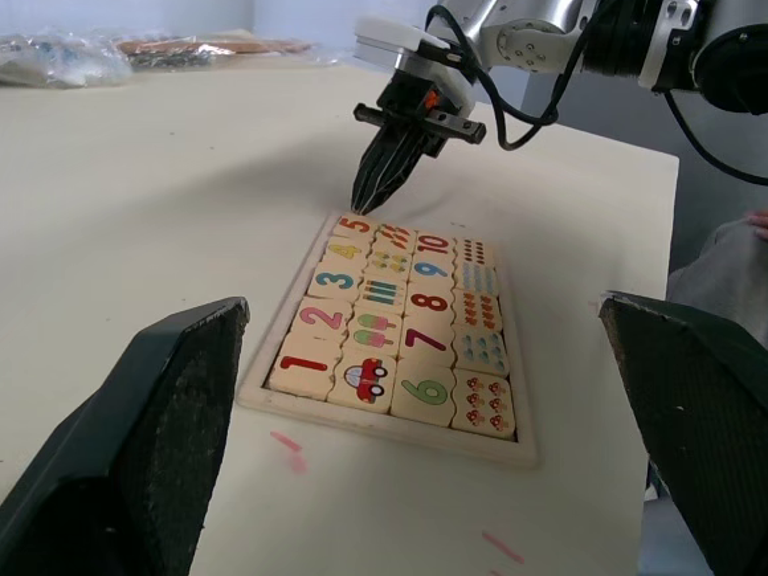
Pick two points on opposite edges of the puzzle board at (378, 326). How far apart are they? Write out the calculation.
Actual size ≈ 12.8 cm
Edge pixels: (281, 306), (519, 357)
Apparent size = √((519 - 281)² + (357 - 306)²) = 243 px
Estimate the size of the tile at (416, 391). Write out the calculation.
Actual size ≈ 2.6 cm
Edge pixels: (394, 387), (450, 398)
Apparent size = √((450 - 394)² + (398 - 387)²) = 57 px
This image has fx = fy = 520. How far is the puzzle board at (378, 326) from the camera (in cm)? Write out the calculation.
Depth = focal length × actual size / apparent size = 520 × 12.8 / 243 = 27.4 cm
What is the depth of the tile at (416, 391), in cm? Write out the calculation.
Depth = focal length × actual size / apparent size = 520 × 2.6 / 57 = 23.7 cm
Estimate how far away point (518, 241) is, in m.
0.400
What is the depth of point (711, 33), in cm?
30.4
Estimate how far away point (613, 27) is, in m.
0.332
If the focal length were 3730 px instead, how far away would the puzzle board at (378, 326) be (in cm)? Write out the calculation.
Depth = focal length × actual size / apparent size = 3730 × 12.8 / 243 = 196.5 cm
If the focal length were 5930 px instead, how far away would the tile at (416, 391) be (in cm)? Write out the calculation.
Depth = focal length × actual size / apparent size = 5930 × 2.6 / 57 = 270.5 cm
